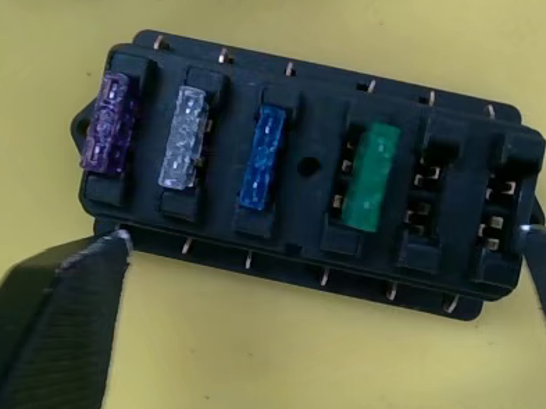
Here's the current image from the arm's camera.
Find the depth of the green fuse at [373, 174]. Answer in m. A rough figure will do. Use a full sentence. The green fuse at [373, 174] has a depth from the camera of 0.11 m.
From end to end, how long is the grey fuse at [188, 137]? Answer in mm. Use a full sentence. Based on the photo, the length of the grey fuse at [188, 137] is estimated at 21 mm.
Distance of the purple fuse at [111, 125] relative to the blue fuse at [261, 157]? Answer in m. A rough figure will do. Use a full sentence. Measured point to point, the blue fuse at [261, 157] and the purple fuse at [111, 125] are 0.03 m apart.
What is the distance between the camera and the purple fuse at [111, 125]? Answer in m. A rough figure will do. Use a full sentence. Looking through the camera, the purple fuse at [111, 125] is about 0.11 m away.
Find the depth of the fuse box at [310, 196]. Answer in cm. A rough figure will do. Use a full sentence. The camera is separated from the fuse box at [310, 196] by 12 cm.
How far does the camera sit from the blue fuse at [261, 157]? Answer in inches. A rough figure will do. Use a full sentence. Relative to the camera, the blue fuse at [261, 157] sits at a depth of 4 in.
